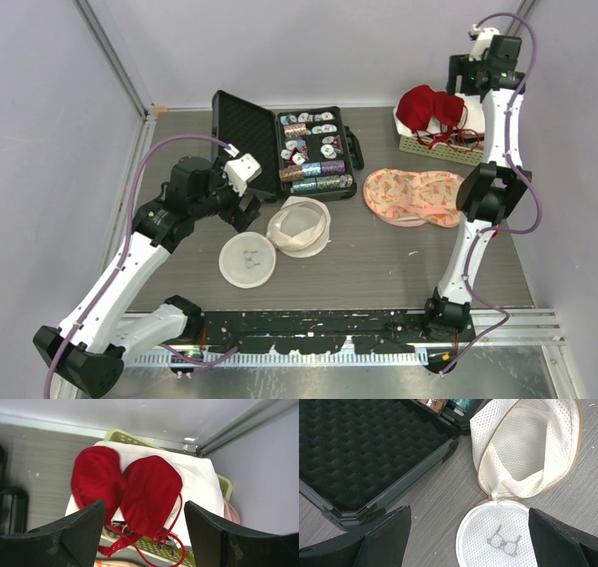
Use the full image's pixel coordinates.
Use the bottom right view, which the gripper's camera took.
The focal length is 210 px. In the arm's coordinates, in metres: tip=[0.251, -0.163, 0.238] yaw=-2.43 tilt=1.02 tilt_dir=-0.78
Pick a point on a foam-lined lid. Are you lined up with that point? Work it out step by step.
Foam-lined lid: at (339, 440)
Going straight down, the gripper lands at: (486, 513)
Error right in the picture ≈ -0.196 m
Error up in the picture ≈ 0.099 m
Picture right, in the arm's axes = (cos(yaw), sin(yaw)) = (cos(-2.43), sin(-2.43)) = (-0.757, -0.653)
Picture up, in the arm's axes = (-sin(yaw), cos(yaw)) = (0.653, -0.757)
Move = error right * picture right + error up * picture up = -0.196 * (-0.757, -0.653) + 0.099 * (0.653, -0.757) = (0.213, 0.053) m
Target = tip + move = (0.251, -0.163) + (0.213, 0.053) = (0.464, -0.110) m
Length of the move = sqrt(0.213^2 + 0.053^2) = 0.219 m
Lined up (within 0.02 m)? 0.219 >= 0.02, so no
